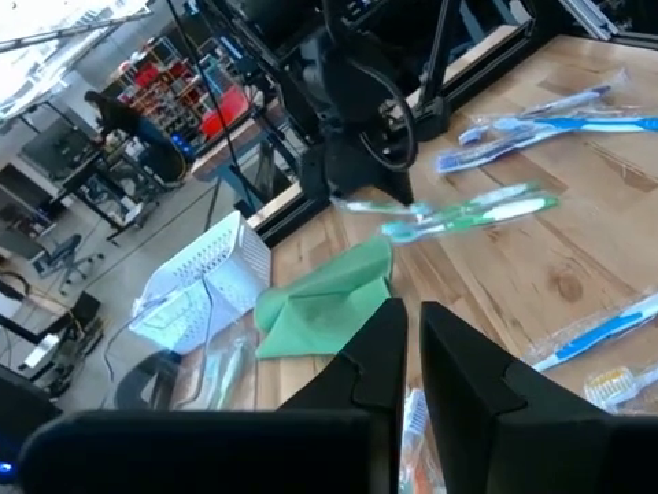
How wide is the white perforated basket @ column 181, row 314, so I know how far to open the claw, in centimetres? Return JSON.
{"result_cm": 21.1}

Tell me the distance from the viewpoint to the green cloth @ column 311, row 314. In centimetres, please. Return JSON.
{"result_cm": 47.6}

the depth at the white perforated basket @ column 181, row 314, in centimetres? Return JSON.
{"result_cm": 59.4}

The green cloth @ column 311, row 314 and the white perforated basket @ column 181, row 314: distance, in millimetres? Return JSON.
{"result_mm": 225}

